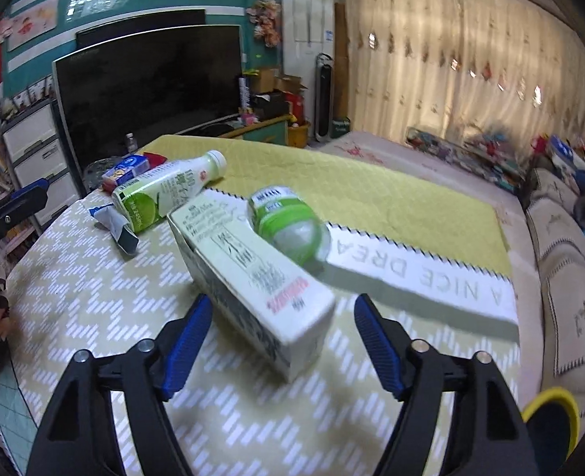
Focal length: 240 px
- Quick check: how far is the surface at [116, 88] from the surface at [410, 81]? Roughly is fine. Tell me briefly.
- That's roughly 265 cm.
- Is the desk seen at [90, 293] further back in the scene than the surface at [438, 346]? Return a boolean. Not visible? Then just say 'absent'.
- true
